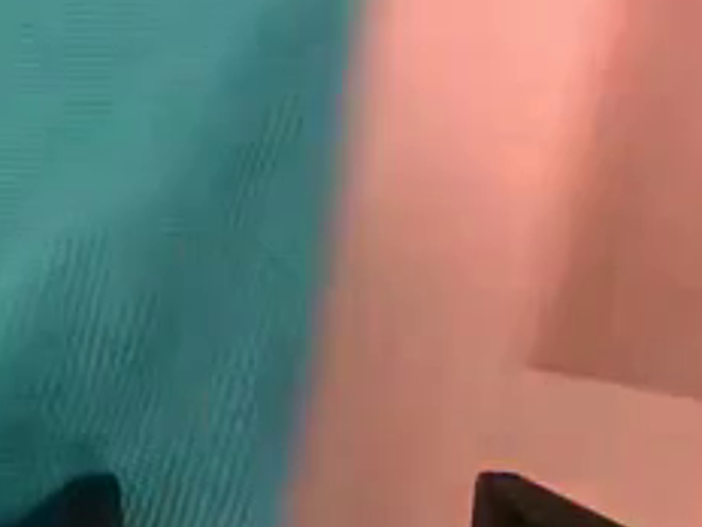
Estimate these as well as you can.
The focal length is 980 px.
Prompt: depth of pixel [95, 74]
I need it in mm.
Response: 114 millimetres

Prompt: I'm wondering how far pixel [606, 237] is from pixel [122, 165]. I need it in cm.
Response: 6.4 centimetres

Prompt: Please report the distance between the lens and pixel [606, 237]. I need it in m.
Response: 0.134 metres

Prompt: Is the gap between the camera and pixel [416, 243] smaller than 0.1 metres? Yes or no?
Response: no

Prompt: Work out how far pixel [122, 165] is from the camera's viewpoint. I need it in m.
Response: 0.112 metres

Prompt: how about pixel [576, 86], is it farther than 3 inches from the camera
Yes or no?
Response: yes

